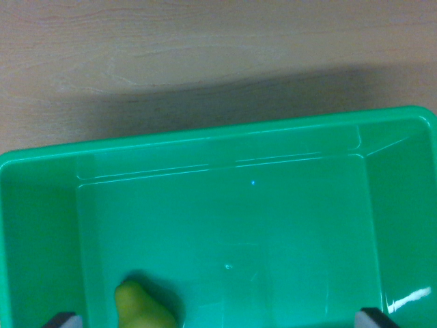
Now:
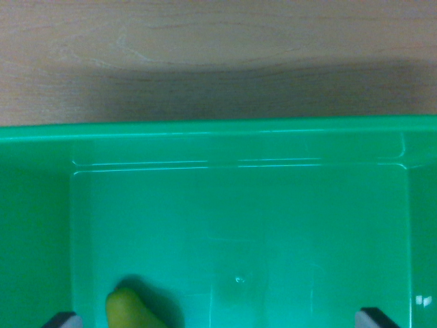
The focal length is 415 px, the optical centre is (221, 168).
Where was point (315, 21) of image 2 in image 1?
[275, 39]
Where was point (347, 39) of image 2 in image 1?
[303, 52]
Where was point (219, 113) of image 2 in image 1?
[199, 124]
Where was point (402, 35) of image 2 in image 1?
[350, 44]
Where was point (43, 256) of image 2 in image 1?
[58, 258]
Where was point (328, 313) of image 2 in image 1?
[307, 288]
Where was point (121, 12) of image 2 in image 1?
[108, 46]
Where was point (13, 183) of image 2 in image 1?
[29, 197]
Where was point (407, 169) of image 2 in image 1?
[364, 157]
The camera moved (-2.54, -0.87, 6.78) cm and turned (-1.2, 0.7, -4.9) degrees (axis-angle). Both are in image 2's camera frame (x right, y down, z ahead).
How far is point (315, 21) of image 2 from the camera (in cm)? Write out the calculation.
Same point in image 1: (275, 39)
Lens distortion: small
Without the rotation = (275, 39) rotated by (1.2, -0.7, 4.9) degrees = (281, 35)
Disparity in x = 281 - 315 = -34 px
Pixels from centre = 281 - 221 = 60 px
Depth = (focal length × move right - pixels from centre × move ahead) / disparity = (415 × (-2.54) - 60 × 6.78) / (-34) = (-1054.1 - 406.8) / (-34) = -1460.9 / (-34) = 43.0 cm
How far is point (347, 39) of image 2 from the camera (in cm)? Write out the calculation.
Same point in image 1: (303, 52)
Lens distortion: small
Without the rotation = (303, 52) rotated by (1.2, -0.7, 4.9) degrees = (308, 50)
Disparity in x = 308 - 347 = -39 px
Pixels from centre = 308 - 221 = 87 px
Depth = (focal length × move right - pixels from centre × move ahead) / disparity = (415 × (-2.54) - 87 × 6.78) / (-39) = (-1054.1 - 589.86) / (-39) = -1643.96 / (-39) = 42.2 cm
